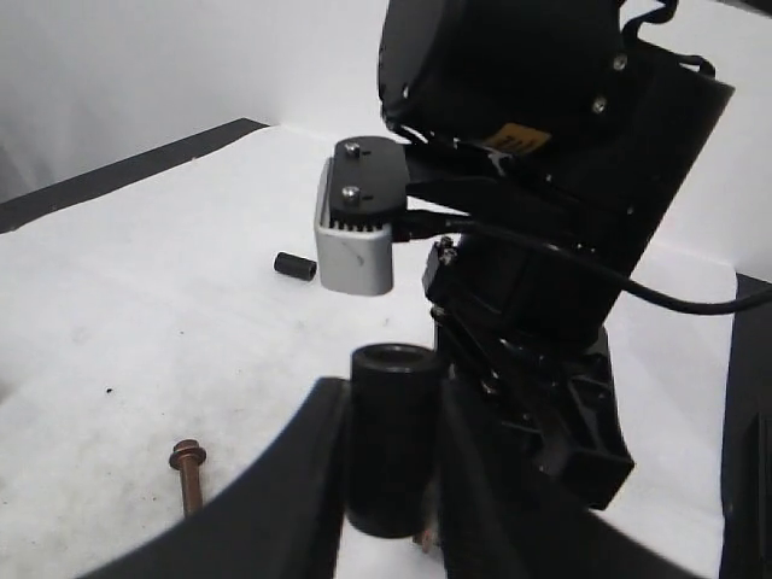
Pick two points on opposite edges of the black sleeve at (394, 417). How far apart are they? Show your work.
Actual size ≈ 3.5 cm
Endpoints: (386, 538), (400, 343)
Apparent size = √((400 − 386)² + (538 − 343)²) = 196 px
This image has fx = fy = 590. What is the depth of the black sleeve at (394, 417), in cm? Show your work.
Depth = focal length × actual size ÷ apparent size = 590 × 3.5 ÷ 196 = 10.5 cm
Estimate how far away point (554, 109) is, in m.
0.17
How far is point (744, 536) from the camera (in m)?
0.34
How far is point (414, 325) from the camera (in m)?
0.47
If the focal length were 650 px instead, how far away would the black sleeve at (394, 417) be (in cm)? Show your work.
Depth = focal length × actual size ÷ apparent size = 650 × 3.5 ÷ 196 = 11.6 cm
